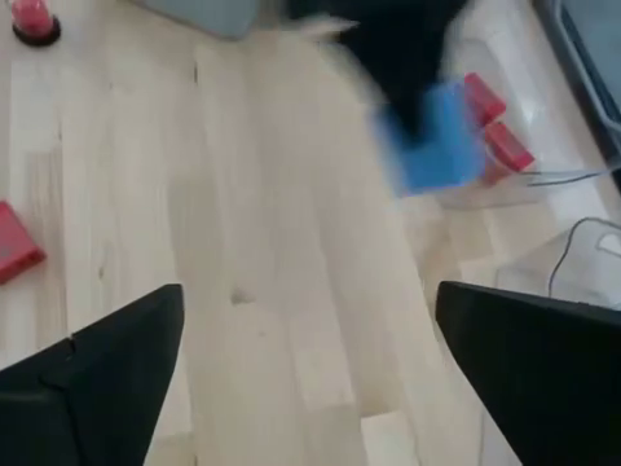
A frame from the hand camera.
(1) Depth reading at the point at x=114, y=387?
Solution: 0.069 metres.
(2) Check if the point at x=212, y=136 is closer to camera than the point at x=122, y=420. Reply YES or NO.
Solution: NO.
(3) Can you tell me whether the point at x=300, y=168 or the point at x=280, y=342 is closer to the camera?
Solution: The point at x=280, y=342.
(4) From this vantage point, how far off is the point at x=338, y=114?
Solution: 0.474 metres.
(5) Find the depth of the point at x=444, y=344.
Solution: 0.414 metres.
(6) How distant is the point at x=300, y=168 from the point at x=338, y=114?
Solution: 0.084 metres.
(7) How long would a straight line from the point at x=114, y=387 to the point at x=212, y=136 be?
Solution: 0.388 metres.
